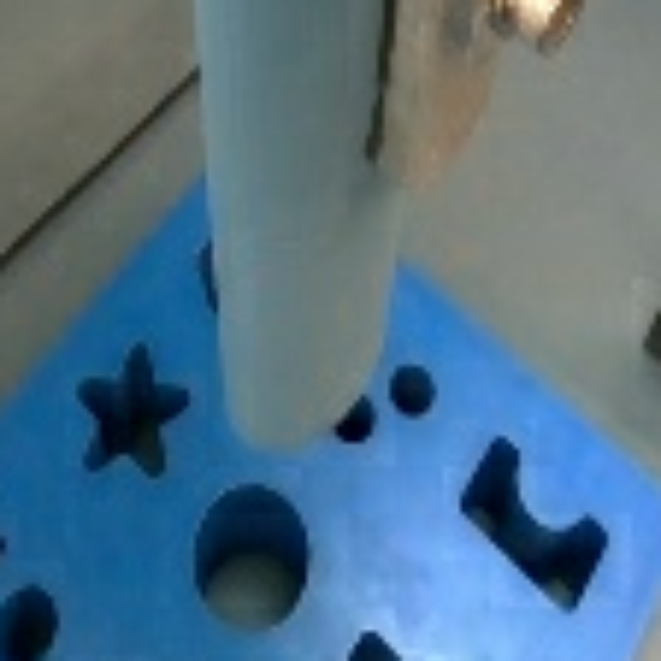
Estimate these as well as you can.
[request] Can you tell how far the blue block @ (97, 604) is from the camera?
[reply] ~33.6cm
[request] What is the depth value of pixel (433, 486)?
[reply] ~36.3cm
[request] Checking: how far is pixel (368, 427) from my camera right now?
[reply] ~38.2cm
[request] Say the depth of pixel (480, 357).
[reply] ~38.8cm
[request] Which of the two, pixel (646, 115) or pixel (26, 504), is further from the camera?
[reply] pixel (646, 115)
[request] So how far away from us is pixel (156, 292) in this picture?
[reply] ~39.1cm
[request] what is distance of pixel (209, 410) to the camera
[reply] ~37.0cm
